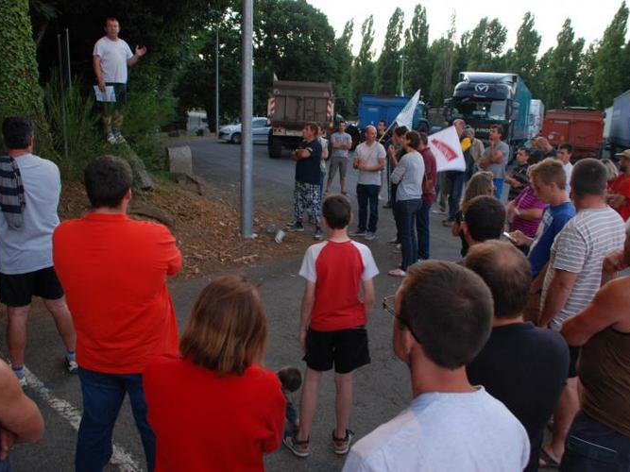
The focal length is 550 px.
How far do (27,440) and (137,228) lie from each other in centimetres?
103

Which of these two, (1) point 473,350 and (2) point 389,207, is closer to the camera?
(1) point 473,350

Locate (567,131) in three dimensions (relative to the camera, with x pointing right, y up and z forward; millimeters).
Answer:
(13074, 5412, 28268)

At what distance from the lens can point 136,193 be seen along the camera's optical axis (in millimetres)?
8416

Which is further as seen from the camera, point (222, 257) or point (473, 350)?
point (222, 257)

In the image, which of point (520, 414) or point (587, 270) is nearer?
point (520, 414)

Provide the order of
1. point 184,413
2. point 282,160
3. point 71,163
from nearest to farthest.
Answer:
point 184,413, point 71,163, point 282,160

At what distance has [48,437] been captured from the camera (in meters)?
3.47

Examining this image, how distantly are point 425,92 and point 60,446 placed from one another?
205 ft

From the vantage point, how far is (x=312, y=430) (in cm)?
370

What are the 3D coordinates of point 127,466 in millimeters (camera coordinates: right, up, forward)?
(-1100, -1359, 3217)

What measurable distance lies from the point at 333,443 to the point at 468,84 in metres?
22.7

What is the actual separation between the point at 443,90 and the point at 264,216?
54.4m

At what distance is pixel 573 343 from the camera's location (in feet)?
7.69

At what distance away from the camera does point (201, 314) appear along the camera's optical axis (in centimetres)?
182

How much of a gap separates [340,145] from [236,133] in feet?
52.0

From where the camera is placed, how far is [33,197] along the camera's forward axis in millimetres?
3706

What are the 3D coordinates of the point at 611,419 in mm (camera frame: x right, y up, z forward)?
(1242, -769, 2283)

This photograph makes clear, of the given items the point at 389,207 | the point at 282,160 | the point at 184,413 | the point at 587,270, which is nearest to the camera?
the point at 184,413

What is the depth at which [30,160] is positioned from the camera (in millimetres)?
3684

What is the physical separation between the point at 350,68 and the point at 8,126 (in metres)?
65.4

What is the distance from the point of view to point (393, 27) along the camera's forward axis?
6453 cm

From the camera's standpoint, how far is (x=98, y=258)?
2.51m
